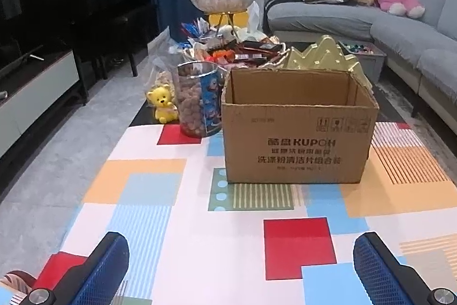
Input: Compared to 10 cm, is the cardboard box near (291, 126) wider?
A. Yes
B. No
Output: A
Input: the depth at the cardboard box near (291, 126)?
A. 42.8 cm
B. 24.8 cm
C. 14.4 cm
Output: A
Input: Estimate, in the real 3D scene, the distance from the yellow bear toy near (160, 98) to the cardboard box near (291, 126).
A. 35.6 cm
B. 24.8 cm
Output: A
